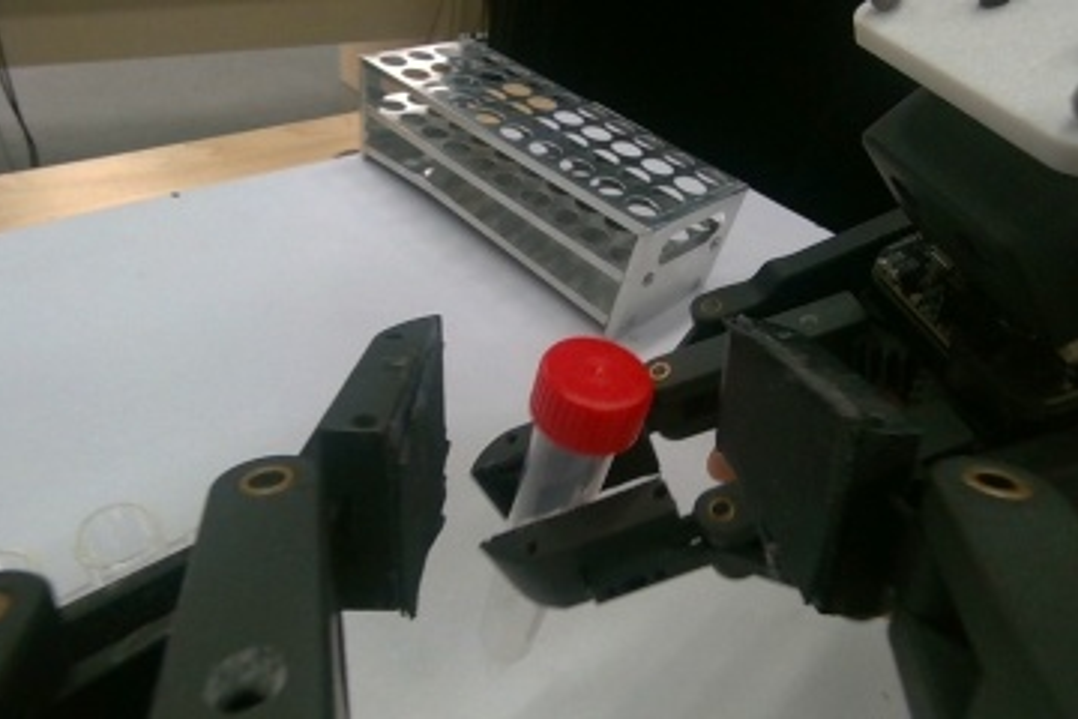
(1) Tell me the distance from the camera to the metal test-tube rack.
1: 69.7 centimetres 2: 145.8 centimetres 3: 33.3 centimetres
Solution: 3
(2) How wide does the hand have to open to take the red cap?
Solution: 2.0 centimetres
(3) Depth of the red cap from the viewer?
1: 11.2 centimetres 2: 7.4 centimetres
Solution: 1
